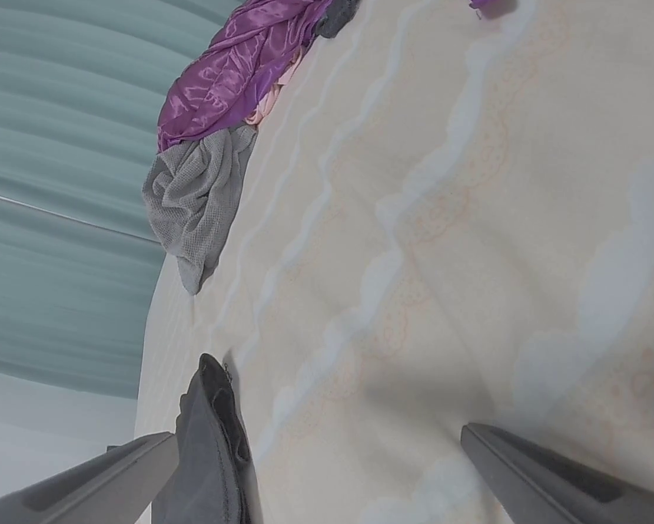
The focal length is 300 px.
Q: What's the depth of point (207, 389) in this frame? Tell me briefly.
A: Close to 210mm.
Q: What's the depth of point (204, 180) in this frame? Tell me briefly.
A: Close to 365mm.
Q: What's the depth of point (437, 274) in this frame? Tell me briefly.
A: Close to 101mm.
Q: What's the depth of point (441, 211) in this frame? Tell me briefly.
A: Close to 106mm.
